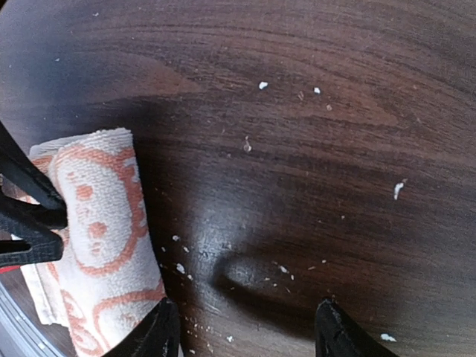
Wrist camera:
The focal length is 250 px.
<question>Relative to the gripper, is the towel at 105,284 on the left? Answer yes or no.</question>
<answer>Yes</answer>
